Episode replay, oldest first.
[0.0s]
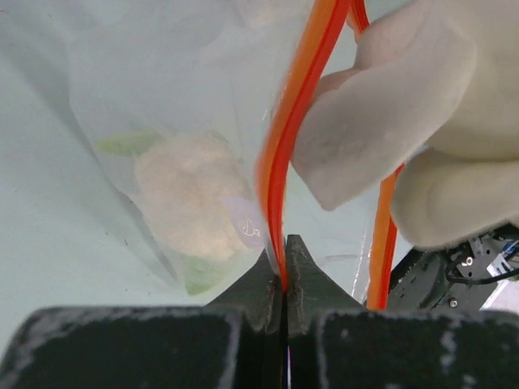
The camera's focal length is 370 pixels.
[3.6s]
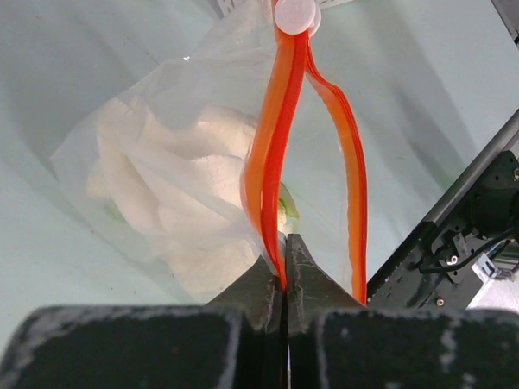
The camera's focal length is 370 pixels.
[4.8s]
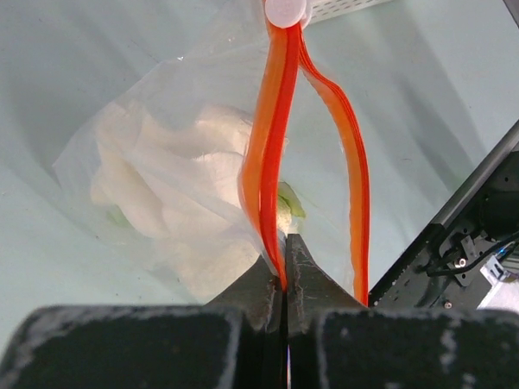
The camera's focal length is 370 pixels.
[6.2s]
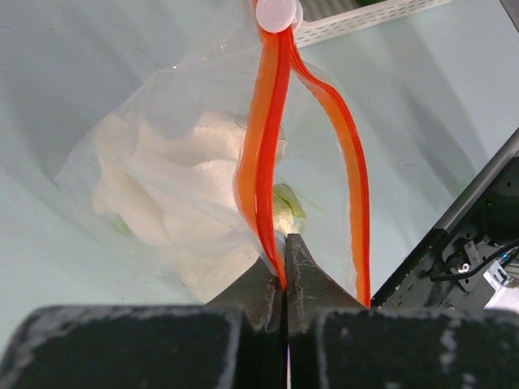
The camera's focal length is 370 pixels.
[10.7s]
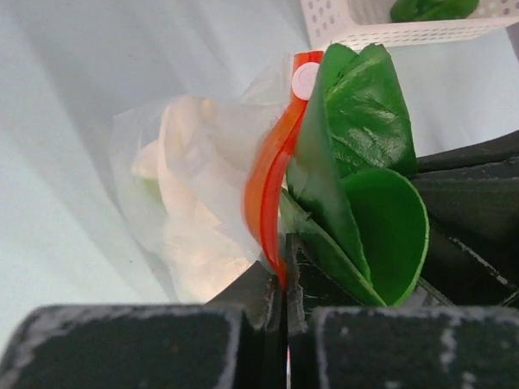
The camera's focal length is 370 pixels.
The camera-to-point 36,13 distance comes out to 31.4 centimeters.
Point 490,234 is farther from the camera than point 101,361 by 10.3 centimeters.
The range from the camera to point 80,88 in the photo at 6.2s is 34.0 centimeters.
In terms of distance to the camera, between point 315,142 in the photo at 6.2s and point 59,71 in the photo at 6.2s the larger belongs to point 315,142 in the photo at 6.2s.
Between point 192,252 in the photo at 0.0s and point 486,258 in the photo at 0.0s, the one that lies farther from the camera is point 486,258 in the photo at 0.0s.
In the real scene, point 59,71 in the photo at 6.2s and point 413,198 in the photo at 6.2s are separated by 38.9 centimeters, point to point.
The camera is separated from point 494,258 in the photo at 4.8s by 46.5 centimeters.
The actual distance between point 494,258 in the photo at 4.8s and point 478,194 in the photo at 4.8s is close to 9.2 centimeters.
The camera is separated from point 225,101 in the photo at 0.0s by 36.4 centimeters.
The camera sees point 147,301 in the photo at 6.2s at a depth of 34.5 centimeters.
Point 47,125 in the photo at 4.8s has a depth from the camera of 32.7 centimeters.
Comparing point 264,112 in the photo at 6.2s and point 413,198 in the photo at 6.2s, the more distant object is point 413,198 in the photo at 6.2s.
